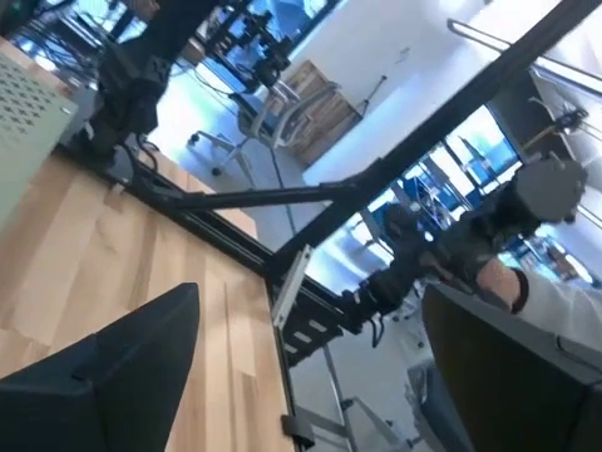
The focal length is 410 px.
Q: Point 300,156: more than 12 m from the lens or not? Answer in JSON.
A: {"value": false}
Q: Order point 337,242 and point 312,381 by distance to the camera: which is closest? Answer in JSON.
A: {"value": "point 312,381"}
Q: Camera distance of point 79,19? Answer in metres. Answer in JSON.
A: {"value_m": 2.34}
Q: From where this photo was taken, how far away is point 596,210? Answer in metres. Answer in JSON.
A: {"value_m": 4.14}
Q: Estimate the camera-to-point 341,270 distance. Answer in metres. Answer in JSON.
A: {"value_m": 3.79}
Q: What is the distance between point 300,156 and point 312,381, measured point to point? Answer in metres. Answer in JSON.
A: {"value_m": 3.33}
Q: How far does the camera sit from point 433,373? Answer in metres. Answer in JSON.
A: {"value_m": 2.20}
